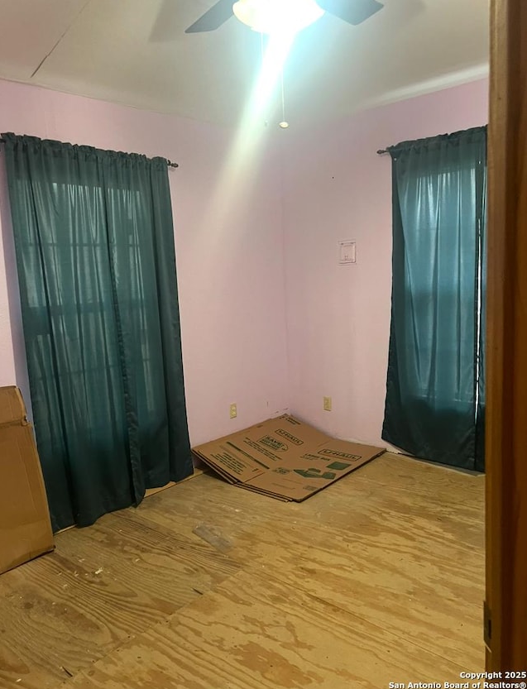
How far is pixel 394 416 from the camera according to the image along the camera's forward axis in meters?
3.73

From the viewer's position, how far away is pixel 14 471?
8.49ft

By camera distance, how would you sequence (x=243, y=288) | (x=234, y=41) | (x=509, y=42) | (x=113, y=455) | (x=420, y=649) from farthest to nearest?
(x=243, y=288) → (x=113, y=455) → (x=234, y=41) → (x=420, y=649) → (x=509, y=42)

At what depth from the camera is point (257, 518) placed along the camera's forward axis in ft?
9.71

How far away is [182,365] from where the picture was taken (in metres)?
3.52

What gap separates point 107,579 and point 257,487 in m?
1.15

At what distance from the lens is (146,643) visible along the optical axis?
6.57ft

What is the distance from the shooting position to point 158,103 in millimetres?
3234

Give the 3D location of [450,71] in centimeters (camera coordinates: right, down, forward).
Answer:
(109, -159, 300)

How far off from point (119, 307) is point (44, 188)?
0.75 metres

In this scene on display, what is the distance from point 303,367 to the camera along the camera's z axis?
14.1 feet

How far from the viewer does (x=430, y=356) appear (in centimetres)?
343

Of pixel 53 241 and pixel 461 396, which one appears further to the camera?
pixel 461 396

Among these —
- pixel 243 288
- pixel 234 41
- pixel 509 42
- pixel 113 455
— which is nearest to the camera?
pixel 509 42

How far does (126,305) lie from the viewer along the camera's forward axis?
10.2 ft

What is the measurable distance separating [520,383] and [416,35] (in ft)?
8.37

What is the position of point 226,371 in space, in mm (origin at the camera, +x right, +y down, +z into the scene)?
(-282, 207, 3906)

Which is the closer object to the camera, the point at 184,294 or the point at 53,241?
the point at 53,241

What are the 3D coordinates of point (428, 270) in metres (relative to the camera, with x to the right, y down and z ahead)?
(1.08, -0.48, 3.36)

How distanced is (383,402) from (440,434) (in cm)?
48

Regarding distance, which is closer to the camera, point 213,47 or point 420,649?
point 420,649

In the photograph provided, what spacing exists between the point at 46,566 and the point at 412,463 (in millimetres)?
2358

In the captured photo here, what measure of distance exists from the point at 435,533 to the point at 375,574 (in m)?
0.50
